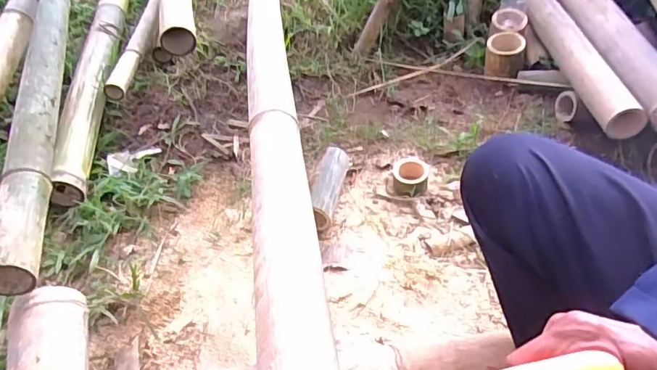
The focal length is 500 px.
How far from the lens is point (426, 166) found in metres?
0.920

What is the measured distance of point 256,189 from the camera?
0.649m

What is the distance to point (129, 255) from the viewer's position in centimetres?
83.1

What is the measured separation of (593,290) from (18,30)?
119.4 centimetres

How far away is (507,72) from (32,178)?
938mm

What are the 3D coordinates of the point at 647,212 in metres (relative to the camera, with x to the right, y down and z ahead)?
(0.275, 0.023, 0.433)

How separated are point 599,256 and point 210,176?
2.379 ft

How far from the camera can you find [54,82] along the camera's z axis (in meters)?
0.849

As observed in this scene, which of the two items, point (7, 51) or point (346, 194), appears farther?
point (7, 51)

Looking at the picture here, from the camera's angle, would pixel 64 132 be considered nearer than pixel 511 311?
No

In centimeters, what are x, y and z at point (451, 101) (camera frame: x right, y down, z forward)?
(27.0, -18.4, 110.7)

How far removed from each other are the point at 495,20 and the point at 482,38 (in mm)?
72

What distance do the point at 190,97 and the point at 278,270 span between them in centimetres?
72.3

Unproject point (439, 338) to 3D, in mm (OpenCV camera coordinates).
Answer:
(152, 210, 690)

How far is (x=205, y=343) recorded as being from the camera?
2.286ft

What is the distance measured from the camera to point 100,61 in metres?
1.105

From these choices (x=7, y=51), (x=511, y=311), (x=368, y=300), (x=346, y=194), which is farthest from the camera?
(x=7, y=51)

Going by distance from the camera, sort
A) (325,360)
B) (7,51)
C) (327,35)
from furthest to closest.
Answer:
(327,35) → (7,51) → (325,360)

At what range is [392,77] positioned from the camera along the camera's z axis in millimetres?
1171

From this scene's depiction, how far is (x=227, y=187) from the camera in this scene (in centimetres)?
96.8

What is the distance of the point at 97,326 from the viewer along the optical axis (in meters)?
0.710

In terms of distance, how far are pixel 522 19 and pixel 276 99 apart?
64.1 cm

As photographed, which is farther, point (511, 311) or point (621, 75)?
point (621, 75)
